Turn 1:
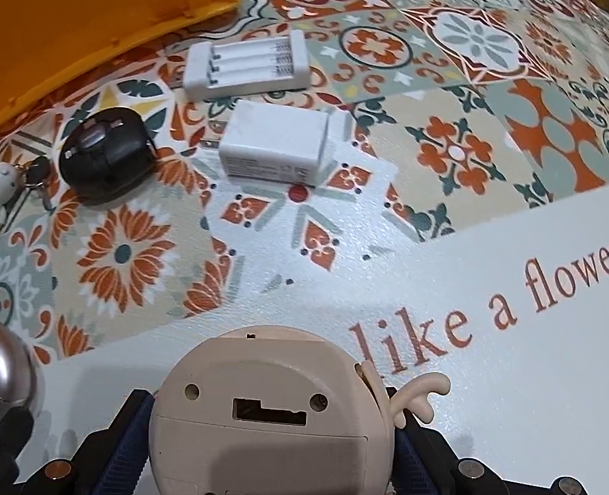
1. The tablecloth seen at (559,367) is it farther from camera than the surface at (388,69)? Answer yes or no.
No.
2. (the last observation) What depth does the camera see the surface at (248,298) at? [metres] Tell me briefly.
0.159 m from the camera.
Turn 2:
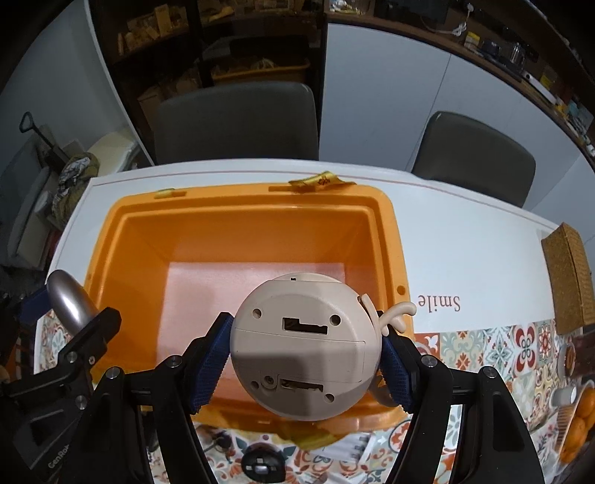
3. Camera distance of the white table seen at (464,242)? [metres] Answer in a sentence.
I'd estimate 0.338 m.
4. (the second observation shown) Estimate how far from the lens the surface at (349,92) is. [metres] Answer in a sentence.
It's 0.587 m away.
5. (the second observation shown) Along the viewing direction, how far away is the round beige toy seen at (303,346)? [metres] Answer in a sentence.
The round beige toy seen at (303,346) sits about 0.086 m away.
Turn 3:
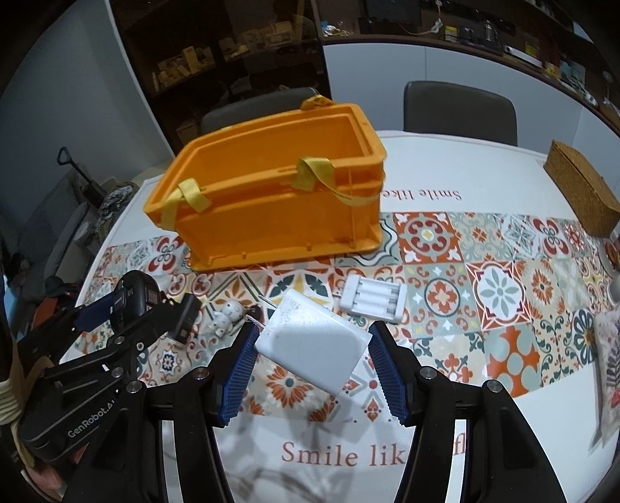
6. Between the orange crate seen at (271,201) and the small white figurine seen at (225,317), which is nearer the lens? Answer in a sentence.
Pretty sure it's the orange crate.
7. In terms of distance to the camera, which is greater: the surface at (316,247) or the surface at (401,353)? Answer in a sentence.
The surface at (316,247) is further away.
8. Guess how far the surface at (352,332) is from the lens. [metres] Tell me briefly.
Approximately 0.103 m.
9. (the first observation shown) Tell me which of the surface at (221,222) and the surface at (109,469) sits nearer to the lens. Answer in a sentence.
It's the surface at (109,469).
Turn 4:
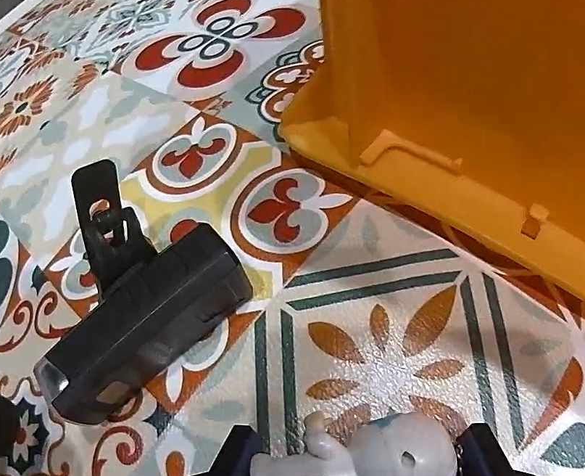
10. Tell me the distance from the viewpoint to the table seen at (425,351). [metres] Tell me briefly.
Maybe 0.128 m.
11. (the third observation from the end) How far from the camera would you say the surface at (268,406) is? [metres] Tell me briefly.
Looks like 0.086 m.
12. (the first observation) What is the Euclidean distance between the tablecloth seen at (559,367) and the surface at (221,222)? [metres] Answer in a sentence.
My estimate is 0.181 m.
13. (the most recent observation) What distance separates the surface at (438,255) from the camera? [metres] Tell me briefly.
Approximately 0.145 m.
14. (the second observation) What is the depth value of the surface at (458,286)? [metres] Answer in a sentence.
Its depth is about 0.304 m.
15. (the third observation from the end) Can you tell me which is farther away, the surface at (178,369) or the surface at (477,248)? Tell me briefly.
The surface at (477,248), by depth.
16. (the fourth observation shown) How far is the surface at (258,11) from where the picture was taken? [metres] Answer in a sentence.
I'd estimate 0.250 m.
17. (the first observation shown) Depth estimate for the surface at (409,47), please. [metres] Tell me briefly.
About 0.230 m from the camera.
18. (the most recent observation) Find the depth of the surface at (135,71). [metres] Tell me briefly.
Close to 0.236 m.
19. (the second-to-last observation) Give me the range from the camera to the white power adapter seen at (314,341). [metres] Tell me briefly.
0.103 m from the camera.
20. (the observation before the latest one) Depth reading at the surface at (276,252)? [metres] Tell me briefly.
Somewhere near 0.328 m.
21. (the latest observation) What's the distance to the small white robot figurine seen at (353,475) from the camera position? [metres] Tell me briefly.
0.092 m or so.
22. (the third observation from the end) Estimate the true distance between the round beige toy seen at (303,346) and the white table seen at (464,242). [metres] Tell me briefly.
approx 0.392 m
